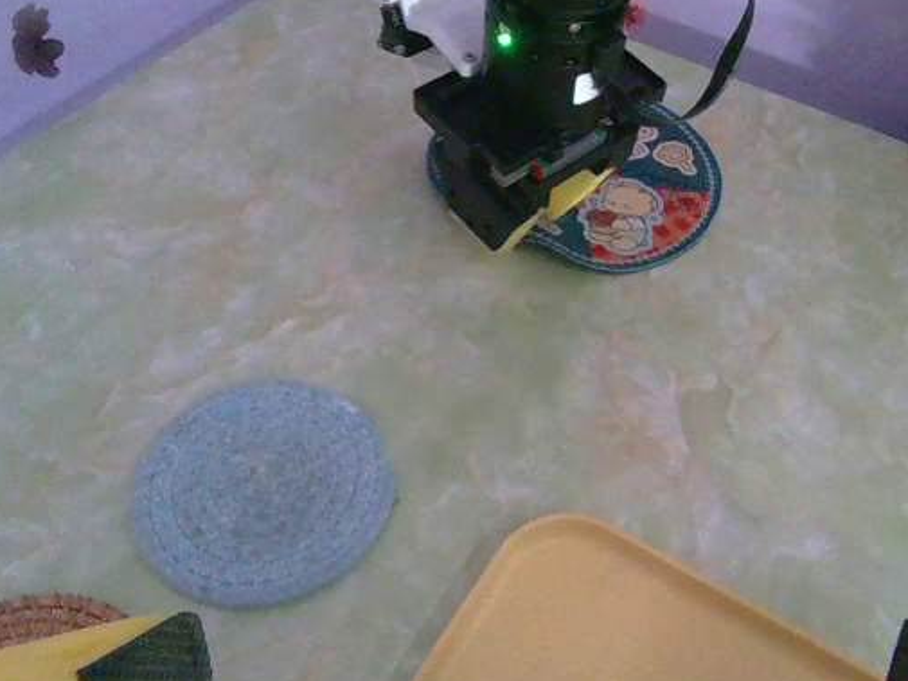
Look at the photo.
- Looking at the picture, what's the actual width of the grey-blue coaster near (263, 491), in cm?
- Approx. 10.4cm.
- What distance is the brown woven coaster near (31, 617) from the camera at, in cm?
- Approx. 26.4cm.
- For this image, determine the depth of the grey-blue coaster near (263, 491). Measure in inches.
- Approx. 11.8in.
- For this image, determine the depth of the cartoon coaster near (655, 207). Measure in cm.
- Approx. 42.2cm.
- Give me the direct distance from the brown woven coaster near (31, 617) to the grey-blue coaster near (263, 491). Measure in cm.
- Approx. 9.3cm.
